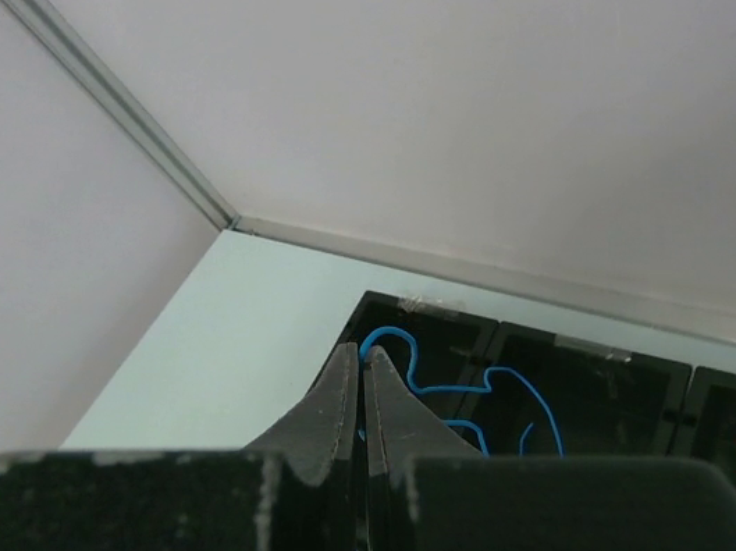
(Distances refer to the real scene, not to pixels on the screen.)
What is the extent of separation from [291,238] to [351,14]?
1.202 ft

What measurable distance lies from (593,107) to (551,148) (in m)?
0.05

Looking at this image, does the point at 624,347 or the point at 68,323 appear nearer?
the point at 624,347

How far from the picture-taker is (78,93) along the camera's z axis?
60.9cm

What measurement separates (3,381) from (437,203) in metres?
0.52

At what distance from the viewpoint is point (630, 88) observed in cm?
30.0

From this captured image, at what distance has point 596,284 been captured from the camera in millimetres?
466

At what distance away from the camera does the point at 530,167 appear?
0.39m

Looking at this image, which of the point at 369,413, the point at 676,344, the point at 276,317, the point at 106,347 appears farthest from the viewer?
the point at 106,347

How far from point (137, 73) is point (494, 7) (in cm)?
42.6

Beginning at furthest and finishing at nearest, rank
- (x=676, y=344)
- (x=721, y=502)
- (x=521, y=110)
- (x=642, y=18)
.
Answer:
(x=676, y=344), (x=521, y=110), (x=642, y=18), (x=721, y=502)

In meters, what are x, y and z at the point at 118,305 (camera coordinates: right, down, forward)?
(-0.320, 0.039, 0.695)

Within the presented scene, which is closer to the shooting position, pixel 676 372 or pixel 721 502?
pixel 721 502

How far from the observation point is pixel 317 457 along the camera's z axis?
74mm

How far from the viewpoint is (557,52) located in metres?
0.30

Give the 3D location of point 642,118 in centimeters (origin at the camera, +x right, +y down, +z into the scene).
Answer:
(15.6, -8.9, 31.2)

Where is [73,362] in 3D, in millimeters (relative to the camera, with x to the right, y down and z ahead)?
(-365, 108, 663)

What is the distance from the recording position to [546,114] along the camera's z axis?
1.131 ft

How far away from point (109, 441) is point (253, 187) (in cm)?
33.7

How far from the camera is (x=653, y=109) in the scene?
30.3 centimetres

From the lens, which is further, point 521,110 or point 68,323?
point 68,323

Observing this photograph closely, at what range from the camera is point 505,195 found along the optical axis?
43.1 centimetres

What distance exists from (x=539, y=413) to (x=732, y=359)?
0.14 m
